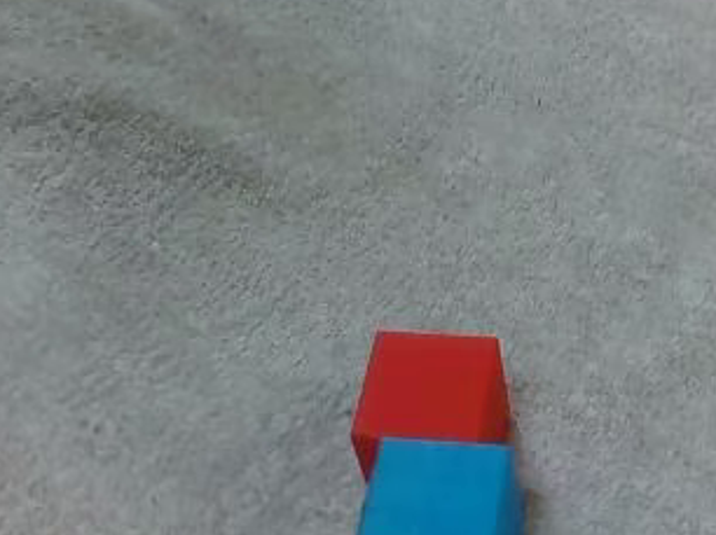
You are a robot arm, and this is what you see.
the camera and pixel (518, 232) less than 0.9 m apart?
A) No
B) Yes
B)
the camera and pixel (537, 146) less than 0.2 m apart?
A) No
B) Yes
A)
the camera and pixel (230, 321) less than 0.2 m apart?
A) No
B) Yes
A)
the camera and pixel (675, 253) less than 1 m apart?
A) No
B) Yes
B)
the camera and pixel (26, 64) less than 0.8 m apart?
A) No
B) Yes
B)
the camera and pixel (672, 115) less than 1 m apart?
A) Yes
B) No
A)
